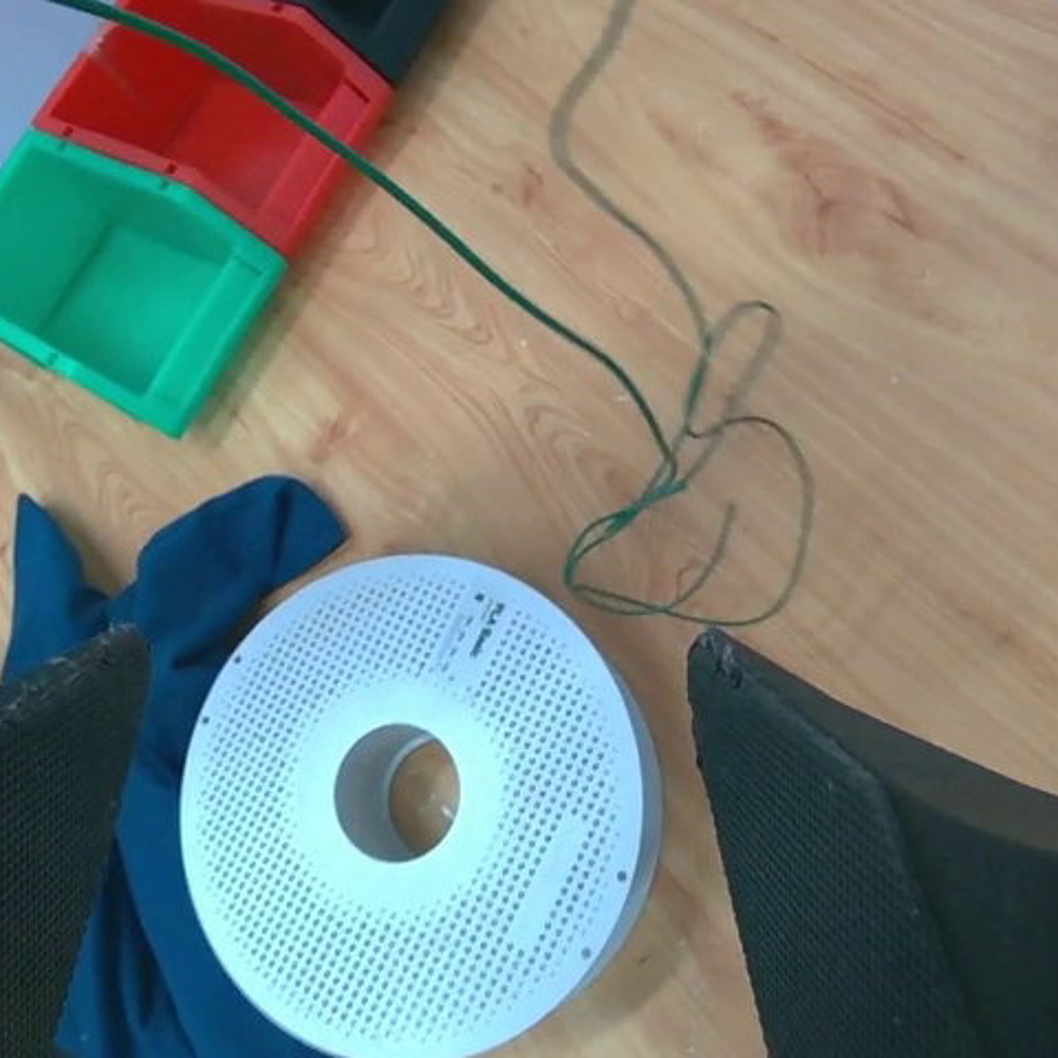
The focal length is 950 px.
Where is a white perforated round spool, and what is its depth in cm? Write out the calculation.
Location: (404, 957)
Endpoints: (260, 621), (563, 1000)
Apparent size = sqrt((563 - 260)^2 + (1000 - 621)^2) = 485 px
True size ≈ 19.8 cm
Distance from the camera = focal length * true size / apparent size = 950 * 19.8 / 485 = 38.8 cm
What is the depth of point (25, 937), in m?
0.105
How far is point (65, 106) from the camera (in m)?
0.569
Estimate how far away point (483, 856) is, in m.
0.365
